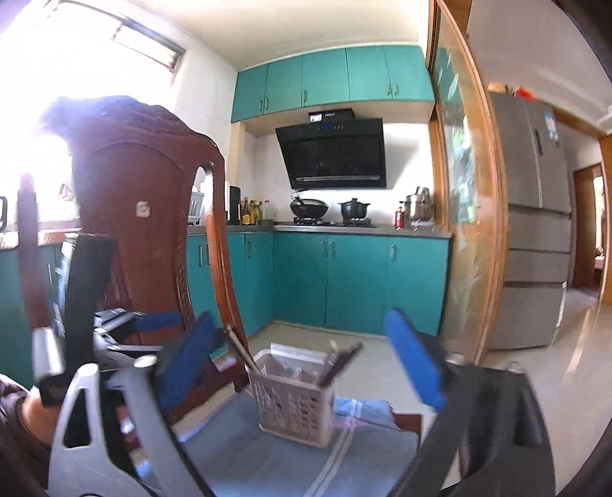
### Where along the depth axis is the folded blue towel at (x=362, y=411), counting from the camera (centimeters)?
37 centimeters

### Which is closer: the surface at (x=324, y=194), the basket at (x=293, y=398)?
The basket at (x=293, y=398)

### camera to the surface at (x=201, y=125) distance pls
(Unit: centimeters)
162 centimeters

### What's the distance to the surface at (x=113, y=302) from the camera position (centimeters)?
24 centimeters

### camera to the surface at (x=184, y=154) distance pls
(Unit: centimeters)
38 centimeters

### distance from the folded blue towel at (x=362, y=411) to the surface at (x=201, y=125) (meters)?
2.05 meters

